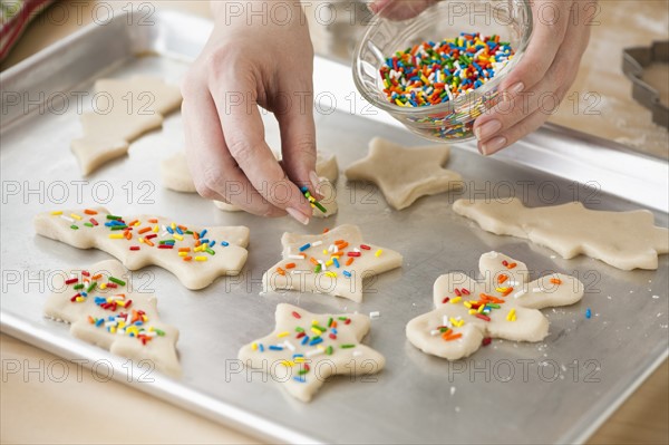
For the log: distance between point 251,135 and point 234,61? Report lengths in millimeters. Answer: roughly 40 mm
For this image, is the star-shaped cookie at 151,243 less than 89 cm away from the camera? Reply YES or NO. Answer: YES
